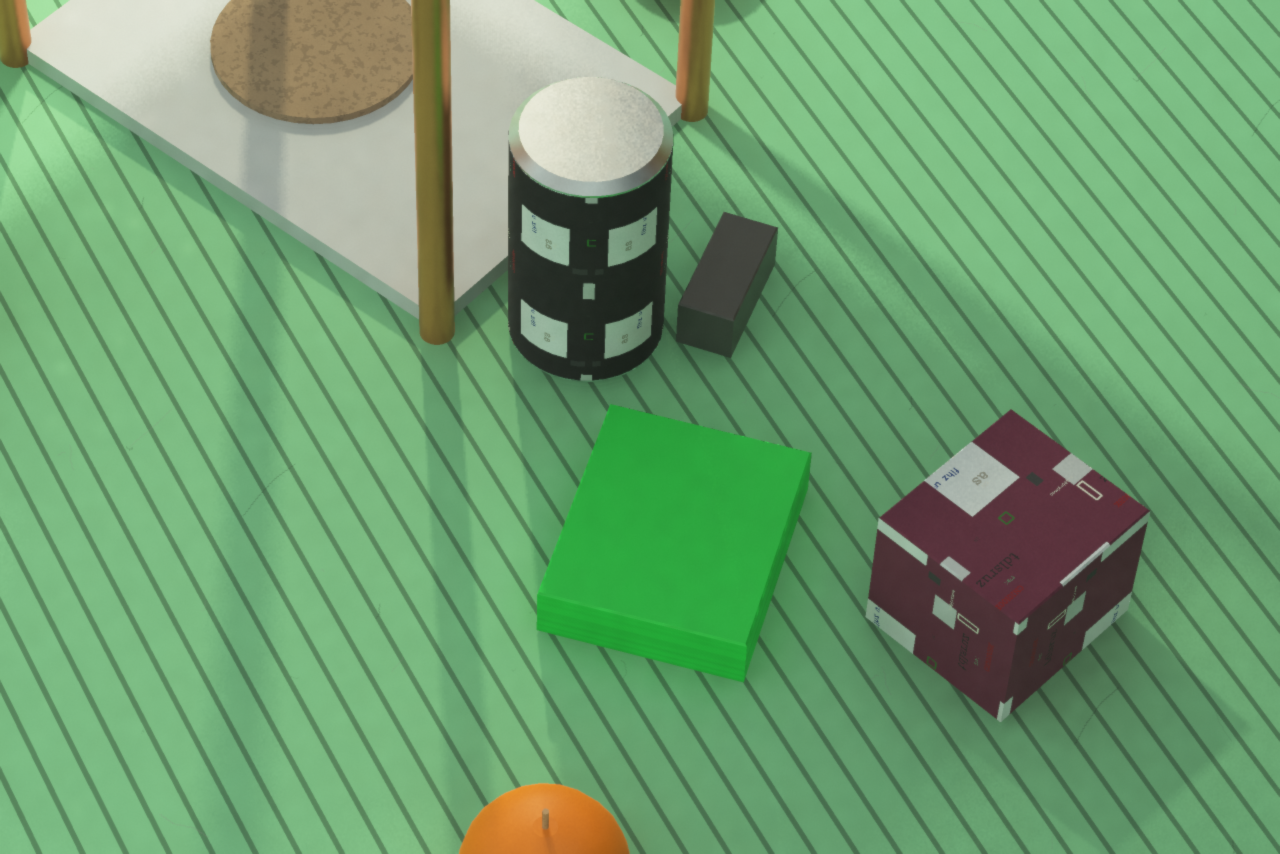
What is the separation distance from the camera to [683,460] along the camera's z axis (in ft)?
4.79

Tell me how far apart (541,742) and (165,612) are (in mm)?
162

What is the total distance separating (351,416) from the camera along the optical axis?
4.930ft

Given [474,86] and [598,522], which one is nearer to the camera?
[598,522]

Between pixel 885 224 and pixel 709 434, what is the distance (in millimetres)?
164

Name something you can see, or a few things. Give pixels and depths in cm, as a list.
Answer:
- coaster (313,56): 161.6 cm
- block (726,284): 152.2 cm

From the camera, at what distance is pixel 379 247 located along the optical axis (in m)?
1.55

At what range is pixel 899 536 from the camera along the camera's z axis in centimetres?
139.1

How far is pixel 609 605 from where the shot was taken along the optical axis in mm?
1413

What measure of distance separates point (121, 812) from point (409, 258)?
11.60 inches

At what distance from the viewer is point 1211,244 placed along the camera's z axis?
5.180 ft

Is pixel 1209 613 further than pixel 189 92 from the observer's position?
No

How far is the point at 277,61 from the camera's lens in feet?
5.29

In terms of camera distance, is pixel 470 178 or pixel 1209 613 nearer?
pixel 1209 613

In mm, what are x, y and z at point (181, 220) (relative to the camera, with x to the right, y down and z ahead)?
(-199, -90, 1569)

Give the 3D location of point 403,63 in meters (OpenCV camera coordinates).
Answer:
(-0.106, -0.162, 1.615)

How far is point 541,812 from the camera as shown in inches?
51.66

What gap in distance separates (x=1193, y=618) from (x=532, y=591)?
265 millimetres
